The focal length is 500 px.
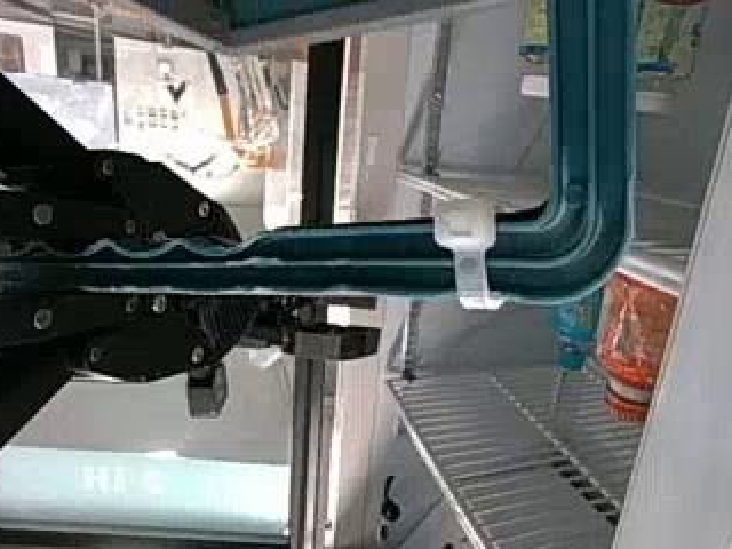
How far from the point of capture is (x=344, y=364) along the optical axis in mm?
664

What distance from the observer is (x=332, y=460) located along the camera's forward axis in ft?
2.29

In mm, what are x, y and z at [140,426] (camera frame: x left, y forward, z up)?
(315, 728, -215)

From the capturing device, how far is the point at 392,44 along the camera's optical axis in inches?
22.34

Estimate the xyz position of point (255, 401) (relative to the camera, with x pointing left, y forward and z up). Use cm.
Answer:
(15.7, 72.6, -18.2)

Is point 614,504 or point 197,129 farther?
point 197,129

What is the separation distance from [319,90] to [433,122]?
141 millimetres

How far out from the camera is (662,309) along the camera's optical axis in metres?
0.29

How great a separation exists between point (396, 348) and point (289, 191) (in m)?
0.25

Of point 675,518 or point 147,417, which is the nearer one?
point 675,518

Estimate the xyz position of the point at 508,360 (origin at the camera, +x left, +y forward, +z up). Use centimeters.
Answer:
(-22.0, 74.3, -13.2)

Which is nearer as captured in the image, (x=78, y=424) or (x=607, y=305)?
(x=607, y=305)

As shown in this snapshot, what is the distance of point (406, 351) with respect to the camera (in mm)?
683

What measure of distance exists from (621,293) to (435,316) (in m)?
0.38

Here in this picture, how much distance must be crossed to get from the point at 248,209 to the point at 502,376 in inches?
16.97

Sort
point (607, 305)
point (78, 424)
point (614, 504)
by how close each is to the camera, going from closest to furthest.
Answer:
point (607, 305), point (614, 504), point (78, 424)

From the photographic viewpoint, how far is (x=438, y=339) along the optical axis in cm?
69.7

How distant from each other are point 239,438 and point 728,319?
2.295 feet

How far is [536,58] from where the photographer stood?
44.3 centimetres

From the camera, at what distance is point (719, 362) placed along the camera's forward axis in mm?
150

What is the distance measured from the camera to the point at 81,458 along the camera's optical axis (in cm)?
73.7

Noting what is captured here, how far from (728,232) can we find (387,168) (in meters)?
0.48

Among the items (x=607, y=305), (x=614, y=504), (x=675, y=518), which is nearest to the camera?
(x=675, y=518)
